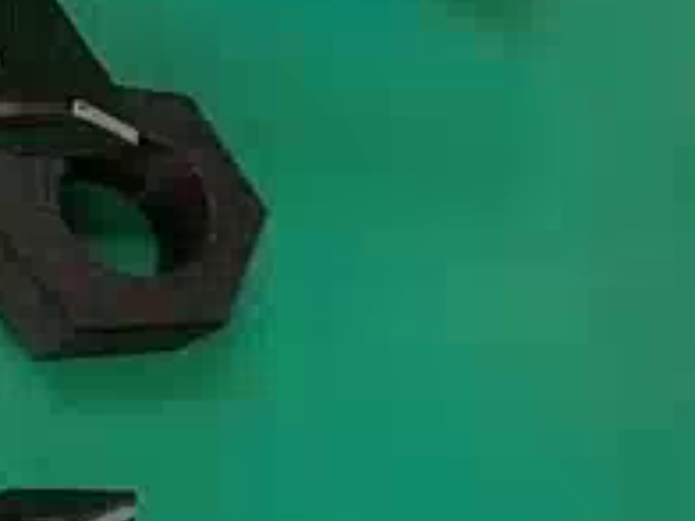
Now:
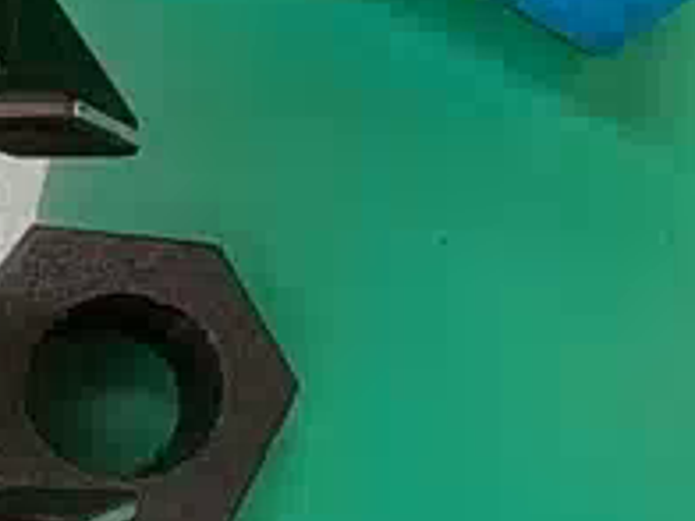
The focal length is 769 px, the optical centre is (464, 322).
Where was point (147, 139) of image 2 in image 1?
[97, 22]
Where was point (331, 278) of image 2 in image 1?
[267, 145]
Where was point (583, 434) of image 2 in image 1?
[484, 278]
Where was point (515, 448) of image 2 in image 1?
[432, 288]
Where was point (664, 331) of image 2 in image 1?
[542, 196]
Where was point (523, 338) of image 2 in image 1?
[428, 199]
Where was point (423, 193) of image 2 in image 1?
[334, 75]
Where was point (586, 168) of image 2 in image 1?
[466, 58]
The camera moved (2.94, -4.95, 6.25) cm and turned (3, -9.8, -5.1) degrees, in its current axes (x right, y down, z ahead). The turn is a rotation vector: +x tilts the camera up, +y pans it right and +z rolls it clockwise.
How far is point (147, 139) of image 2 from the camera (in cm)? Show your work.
Match in image 1: (97, 22)
Lens distortion: small
Corrected for the turn = (97, 22) rotated by (-3, 9.8, 5.1) degrees = (276, 60)
Parallax in x = 276 − 147 = 129 px
Pixels from centre = 276 − 464 = -188 px
Depth = (focal length × move right − pixels from centre × move ahead) ÷ parallax = (769 × 2.94 − (-188) × 6.25) ÷ 129 = (2260.86 − (-1175)) ÷ 129 = 3435.86 ÷ 129 = 26.6 cm
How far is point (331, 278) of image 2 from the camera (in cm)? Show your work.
Match in image 1: (267, 145)
Lens distortion: small
Corrected for the turn = (267, 145) rotated by (-3, 9.8, 5.1) degrees = (418, 181)
Parallax in y = 181 − 278 = -97 px
Pixels from centre = 181 − 322 = -141 px
Depth = (focal length × move down − pixels from centre × move ahead) ÷ parallax = (769 × (-4.95) − (-141) × 6.25) ÷ (-97) = (-3806.55 − (-881.25)) ÷ (-97) = -2925.3 ÷ (-97) = 30.2 cm
